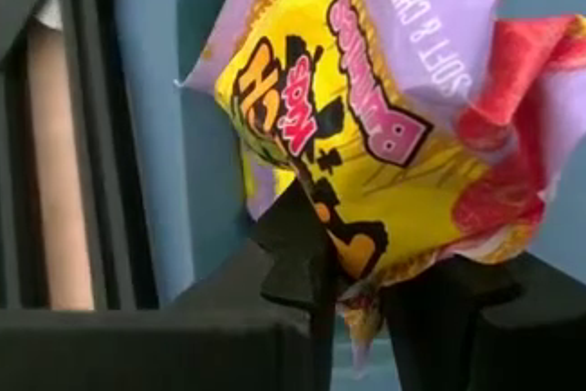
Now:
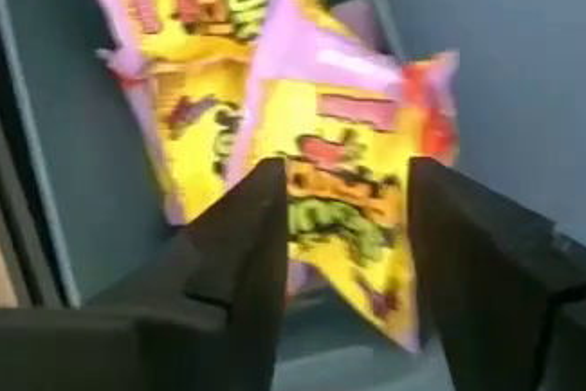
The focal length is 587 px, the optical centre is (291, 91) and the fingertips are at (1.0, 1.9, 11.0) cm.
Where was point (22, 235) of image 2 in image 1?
[109, 214]
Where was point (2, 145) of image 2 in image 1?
[107, 134]
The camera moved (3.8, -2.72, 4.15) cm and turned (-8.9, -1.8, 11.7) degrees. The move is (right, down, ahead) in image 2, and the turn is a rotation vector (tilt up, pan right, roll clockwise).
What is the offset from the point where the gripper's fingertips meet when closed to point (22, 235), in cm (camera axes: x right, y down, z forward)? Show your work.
Match in image 1: (109, 214)
Lens distortion: small
Corrected for the turn = (109, 214) rotated by (8.9, 1.8, -11.7) degrees = (152, 152)
Disparity in x = 152 - 22 = 130 px
Pixels from centre = 152 - 291 = -139 px
Depth = (focal length * move right - pixels from centre * move ahead) / disparity = (587 * 3.8 - (-139) * 4.15) / 130 = (2230.6 - (-576.85)) / 130 = 2807.45 / 130 = 21.6 cm
Right of the camera = (x - centre x) * depth / focal length = (22 - 291) * 21.6 / 587 = -9.9 cm
Down from the camera = (y - centre y) * depth / focal length = (235 - 91) * 21.6 / 587 = 5.3 cm
From the fingertips = (right, down, depth) - fingertips = (-9.9, 5.3, 21.6) - (1.0, 1.9, 11.0) = (-10.9, 3.4, 10.6) cm
Between the fingers? no
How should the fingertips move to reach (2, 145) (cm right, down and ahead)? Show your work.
Match in image 1: (107, 134)
Lens distortion: small
Corrected for the turn = (107, 134) rotated by (8.9, 1.8, -11.7) degrees = (131, 77)
Disparity in x = 131 - 2 = 129 px
Pixels from centre = 131 - 291 = -160 px
Depth = (focal length * move right - pixels from centre * move ahead) / disparity = (587 * 3.8 - (-160) * 4.15) / 129 = (2230.6 - (-664)) / 129 = 2894.6 / 129 = 22.4 cm
Right of the camera = (x - centre x) * depth / focal length = (2 - 291) * 22.4 / 587 = -11.0 cm
Down from the camera = (y - centre y) * depth / focal length = (145 - 91) * 22.4 / 587 = 2.1 cm
From the fingertips = (right, down, depth) - fingertips = (-11.0, 2.1, 22.4) - (1.0, 1.9, 11.0) = (-12.0, 0.2, 11.4) cm
Between the fingers? no
